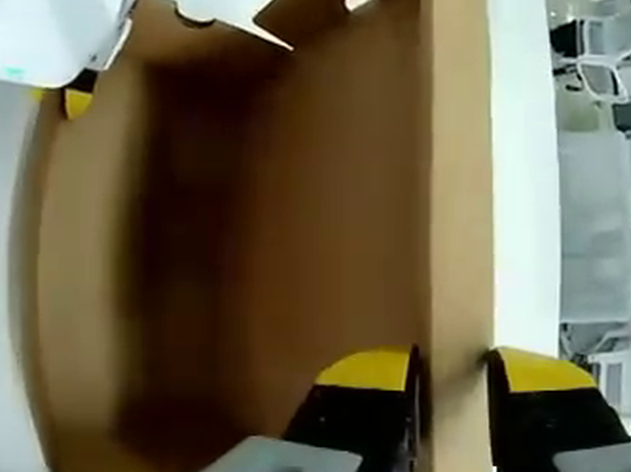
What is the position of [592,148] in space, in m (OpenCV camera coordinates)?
(0.621, -0.187, 0.738)

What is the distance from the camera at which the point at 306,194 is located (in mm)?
221

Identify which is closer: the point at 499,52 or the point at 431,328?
the point at 431,328

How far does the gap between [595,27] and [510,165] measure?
197.8 centimetres

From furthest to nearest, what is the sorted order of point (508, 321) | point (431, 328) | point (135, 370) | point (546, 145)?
point (546, 145), point (508, 321), point (135, 370), point (431, 328)

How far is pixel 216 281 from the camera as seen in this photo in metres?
0.296

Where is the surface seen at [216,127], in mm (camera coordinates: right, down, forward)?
(-79, -79, 297)

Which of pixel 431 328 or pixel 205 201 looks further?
pixel 205 201

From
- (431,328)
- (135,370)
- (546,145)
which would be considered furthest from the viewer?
(546,145)

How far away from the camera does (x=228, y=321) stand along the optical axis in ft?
0.931

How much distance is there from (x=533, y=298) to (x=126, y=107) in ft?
2.263

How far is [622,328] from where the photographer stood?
183.0 centimetres

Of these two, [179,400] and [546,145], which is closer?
[179,400]

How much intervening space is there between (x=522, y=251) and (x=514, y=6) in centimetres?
53.3

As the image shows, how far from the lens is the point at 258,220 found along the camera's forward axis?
25.8cm

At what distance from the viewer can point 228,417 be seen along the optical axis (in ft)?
0.914

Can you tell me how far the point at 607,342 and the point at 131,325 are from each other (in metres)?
2.368

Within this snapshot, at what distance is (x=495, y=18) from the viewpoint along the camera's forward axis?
24.53 inches

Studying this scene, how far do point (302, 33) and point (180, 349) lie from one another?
0.234 metres

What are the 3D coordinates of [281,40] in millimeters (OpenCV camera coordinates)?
(-29, -128, 247)

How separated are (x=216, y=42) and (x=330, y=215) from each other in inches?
5.72

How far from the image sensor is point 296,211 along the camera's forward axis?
0.741ft

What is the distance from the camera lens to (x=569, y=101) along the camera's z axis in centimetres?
208.0
